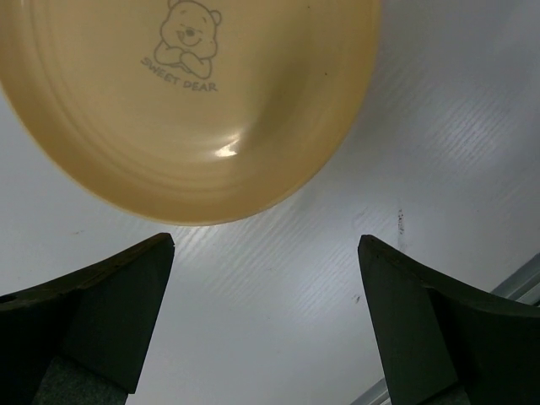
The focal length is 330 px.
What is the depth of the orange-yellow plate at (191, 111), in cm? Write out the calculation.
Physical span ≈ 18.5 cm
Edge pixels: (16, 112), (356, 112)
Span in pixels = 356 - 16 = 340 px
Depth = focal length · physical span / span in pixels = 330 · 18.5 / 340 = 18.0 cm
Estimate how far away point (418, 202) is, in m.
0.194
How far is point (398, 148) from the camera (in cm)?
18.5
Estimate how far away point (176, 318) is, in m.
0.247
